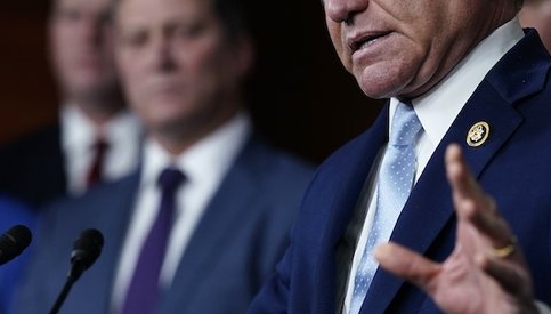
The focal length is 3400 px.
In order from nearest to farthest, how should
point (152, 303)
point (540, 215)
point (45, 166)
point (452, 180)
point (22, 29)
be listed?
point (452, 180), point (540, 215), point (152, 303), point (45, 166), point (22, 29)

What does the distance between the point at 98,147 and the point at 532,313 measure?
22.0ft

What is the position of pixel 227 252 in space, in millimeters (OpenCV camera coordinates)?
(-100, 200, 7095)

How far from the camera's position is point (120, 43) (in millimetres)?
8341

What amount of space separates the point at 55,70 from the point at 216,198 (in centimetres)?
519

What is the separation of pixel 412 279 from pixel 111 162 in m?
6.67

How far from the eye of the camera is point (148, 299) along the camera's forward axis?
284 inches

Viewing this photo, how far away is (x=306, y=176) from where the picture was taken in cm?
736

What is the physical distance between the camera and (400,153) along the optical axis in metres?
4.59

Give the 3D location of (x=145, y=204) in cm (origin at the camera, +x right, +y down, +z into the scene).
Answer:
(-29, 11, 772)

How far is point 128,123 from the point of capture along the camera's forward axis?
33.7 ft

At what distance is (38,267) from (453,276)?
4.15m

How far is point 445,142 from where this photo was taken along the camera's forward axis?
4376 mm

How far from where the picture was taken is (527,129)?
426cm

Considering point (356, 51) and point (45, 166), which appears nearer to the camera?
point (356, 51)

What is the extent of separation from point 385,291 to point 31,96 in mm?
8693

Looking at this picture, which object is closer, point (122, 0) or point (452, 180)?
point (452, 180)

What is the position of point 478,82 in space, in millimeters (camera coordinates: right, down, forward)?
(269, -98, 4507)

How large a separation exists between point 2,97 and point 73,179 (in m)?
2.60

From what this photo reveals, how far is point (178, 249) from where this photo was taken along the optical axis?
7370 millimetres

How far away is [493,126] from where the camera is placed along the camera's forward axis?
4308 mm

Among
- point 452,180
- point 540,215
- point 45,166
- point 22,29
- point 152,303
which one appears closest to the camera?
point 452,180
